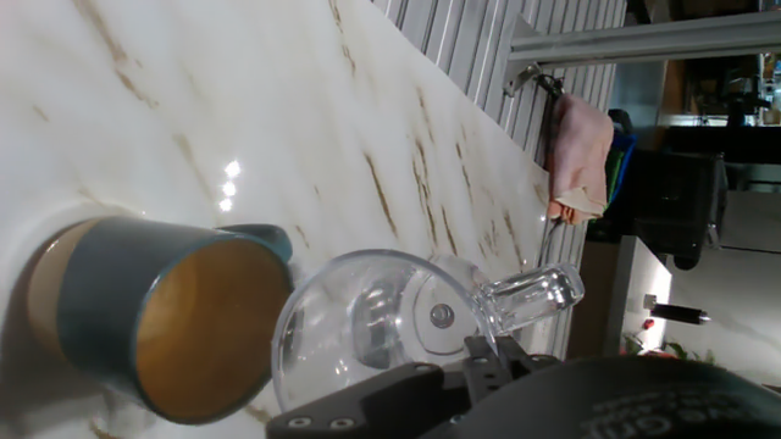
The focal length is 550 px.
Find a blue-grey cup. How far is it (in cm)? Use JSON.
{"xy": [161, 353], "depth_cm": 30.2}
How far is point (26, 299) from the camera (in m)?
0.270
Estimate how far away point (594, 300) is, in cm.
205.4
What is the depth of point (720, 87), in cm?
436.2
